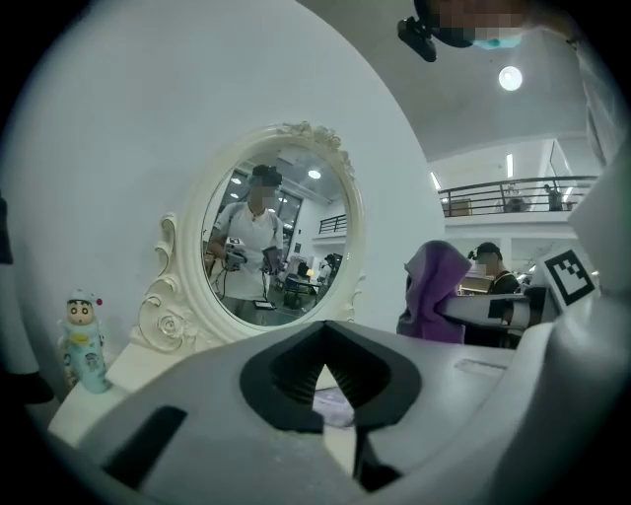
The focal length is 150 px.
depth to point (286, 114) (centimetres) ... 36
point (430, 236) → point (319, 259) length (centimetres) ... 108
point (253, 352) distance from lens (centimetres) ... 6
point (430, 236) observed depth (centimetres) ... 107
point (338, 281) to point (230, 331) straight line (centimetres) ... 37
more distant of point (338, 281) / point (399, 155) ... point (399, 155)
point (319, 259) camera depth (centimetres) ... 50
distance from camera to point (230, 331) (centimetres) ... 32
